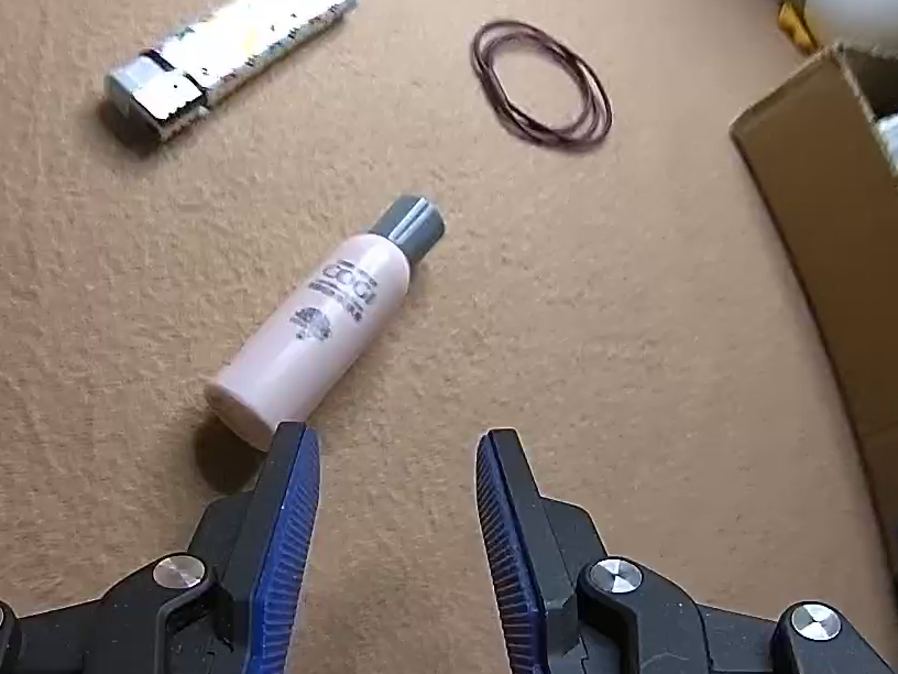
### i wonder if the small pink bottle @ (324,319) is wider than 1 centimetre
yes

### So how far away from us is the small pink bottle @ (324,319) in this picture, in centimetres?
Approximately 14 centimetres.

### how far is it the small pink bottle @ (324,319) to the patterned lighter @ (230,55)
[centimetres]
Best guess: 8 centimetres.

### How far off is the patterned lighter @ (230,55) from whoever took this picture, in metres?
Maybe 0.17 metres.

